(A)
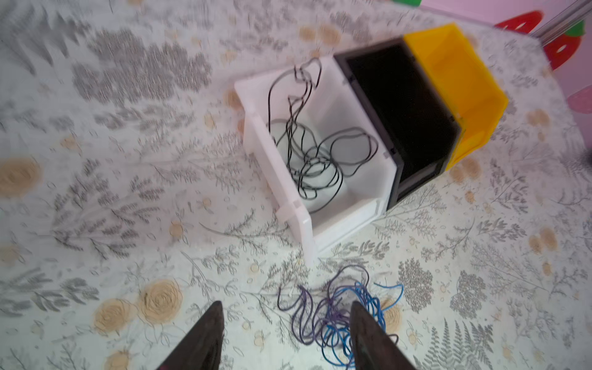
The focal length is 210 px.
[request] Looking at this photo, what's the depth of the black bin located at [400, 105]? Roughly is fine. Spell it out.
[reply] Thirty centimetres.
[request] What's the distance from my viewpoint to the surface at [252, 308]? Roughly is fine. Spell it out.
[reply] Twenty-three centimetres.
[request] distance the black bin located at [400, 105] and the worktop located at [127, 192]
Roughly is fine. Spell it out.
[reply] Thirty-seven centimetres.
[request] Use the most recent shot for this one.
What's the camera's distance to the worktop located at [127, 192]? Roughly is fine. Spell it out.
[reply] Twenty-two centimetres.
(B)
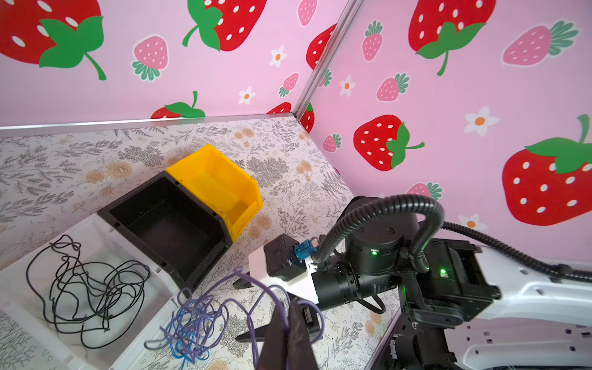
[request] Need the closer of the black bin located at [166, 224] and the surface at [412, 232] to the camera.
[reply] The surface at [412, 232].
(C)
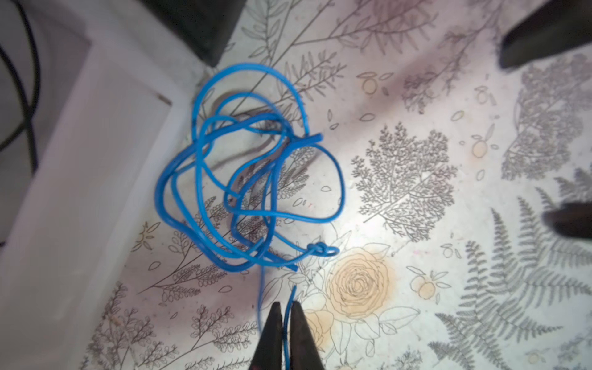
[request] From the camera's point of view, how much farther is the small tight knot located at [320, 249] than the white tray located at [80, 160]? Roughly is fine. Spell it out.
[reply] Six centimetres.
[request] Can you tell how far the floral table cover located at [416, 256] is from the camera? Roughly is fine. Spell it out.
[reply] Twelve centimetres.
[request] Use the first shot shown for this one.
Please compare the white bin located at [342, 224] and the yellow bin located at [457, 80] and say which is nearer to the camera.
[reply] The white bin.
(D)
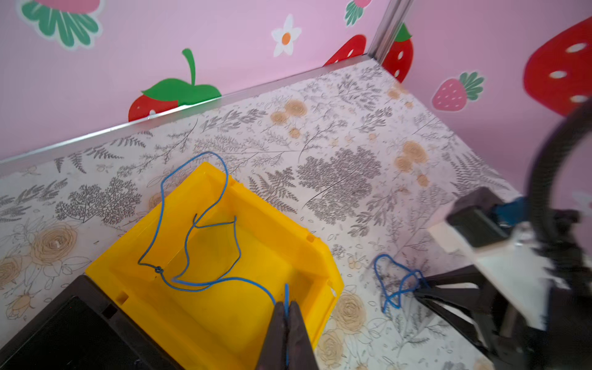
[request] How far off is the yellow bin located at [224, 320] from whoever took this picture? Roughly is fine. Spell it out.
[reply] Twenty-one centimetres.
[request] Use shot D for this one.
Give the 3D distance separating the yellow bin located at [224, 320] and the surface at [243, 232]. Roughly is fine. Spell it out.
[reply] Nine centimetres.
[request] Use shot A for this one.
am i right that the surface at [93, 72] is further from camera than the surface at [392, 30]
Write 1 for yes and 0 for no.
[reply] 0
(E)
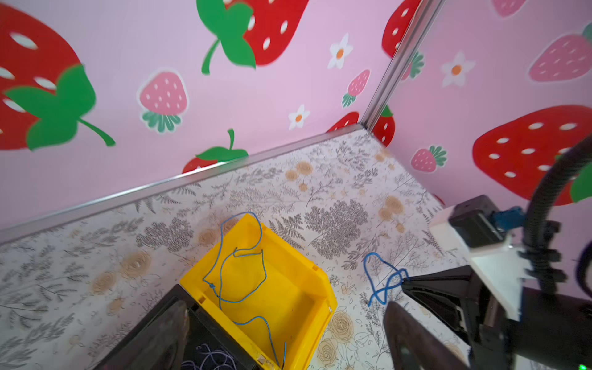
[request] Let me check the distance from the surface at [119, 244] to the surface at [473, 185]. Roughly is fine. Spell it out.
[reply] Seventy-three centimetres.
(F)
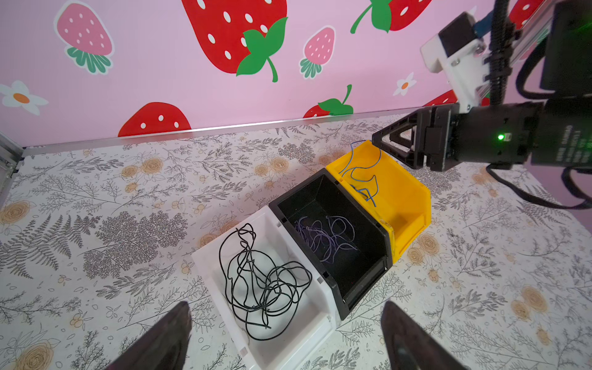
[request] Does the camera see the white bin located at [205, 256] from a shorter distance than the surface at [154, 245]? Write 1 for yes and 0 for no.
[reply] 1
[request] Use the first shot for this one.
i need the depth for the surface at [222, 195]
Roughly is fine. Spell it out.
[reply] Twenty-five centimetres.
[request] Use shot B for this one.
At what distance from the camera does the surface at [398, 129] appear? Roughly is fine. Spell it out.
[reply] Sixty-five centimetres.
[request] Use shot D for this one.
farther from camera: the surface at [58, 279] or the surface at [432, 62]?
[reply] The surface at [432, 62].
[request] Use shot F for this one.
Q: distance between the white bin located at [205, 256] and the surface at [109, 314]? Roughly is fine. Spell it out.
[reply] Seventeen centimetres.
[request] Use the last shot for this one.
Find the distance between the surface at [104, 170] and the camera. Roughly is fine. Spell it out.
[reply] Forty-one centimetres.
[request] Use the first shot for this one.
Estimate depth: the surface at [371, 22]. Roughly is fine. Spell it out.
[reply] Thirty-nine centimetres.
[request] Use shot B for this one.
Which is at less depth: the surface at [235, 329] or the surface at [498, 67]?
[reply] The surface at [235, 329].
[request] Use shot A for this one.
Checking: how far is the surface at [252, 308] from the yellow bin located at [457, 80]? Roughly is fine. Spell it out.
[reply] Forty-four centimetres.
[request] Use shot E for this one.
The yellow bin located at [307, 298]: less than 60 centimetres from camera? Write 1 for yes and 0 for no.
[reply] 1
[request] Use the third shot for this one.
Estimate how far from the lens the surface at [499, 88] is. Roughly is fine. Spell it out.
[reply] Eleven centimetres.
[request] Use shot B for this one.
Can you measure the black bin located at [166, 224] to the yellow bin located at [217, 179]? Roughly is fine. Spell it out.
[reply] Fifteen centimetres.
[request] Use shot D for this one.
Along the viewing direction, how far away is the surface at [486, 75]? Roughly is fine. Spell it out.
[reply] Thirty-eight centimetres.
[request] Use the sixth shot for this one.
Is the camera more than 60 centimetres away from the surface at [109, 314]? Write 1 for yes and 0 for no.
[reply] 0
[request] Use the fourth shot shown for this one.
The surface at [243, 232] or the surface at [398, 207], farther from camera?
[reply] The surface at [398, 207].
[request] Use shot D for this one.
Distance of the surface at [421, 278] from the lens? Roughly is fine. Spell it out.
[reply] Twenty-five centimetres.
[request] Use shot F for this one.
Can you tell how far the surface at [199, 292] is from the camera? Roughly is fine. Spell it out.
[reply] Thirty-two centimetres.
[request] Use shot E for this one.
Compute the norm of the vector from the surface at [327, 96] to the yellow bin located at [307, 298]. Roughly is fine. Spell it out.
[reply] Forty-two centimetres.
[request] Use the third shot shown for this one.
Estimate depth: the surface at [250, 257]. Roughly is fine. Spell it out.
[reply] Ten centimetres.
